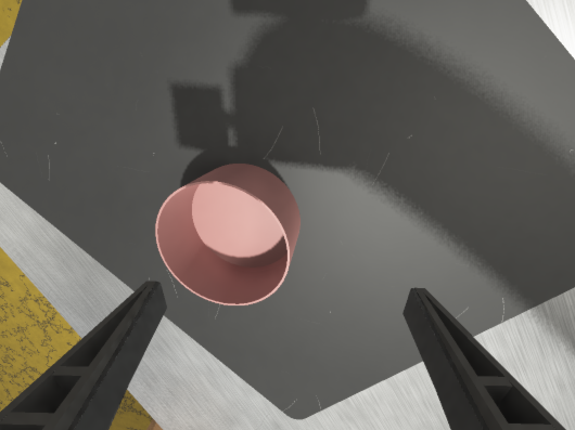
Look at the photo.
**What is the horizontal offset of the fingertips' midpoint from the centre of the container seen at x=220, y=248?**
56 millimetres.

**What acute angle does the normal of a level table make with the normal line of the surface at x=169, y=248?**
90 degrees.

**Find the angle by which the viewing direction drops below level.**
63 degrees.

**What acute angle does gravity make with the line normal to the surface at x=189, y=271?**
90 degrees.

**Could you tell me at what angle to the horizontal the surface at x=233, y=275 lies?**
89 degrees.

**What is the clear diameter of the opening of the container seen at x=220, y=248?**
81 millimetres.

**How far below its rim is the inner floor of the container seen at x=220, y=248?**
40 millimetres.

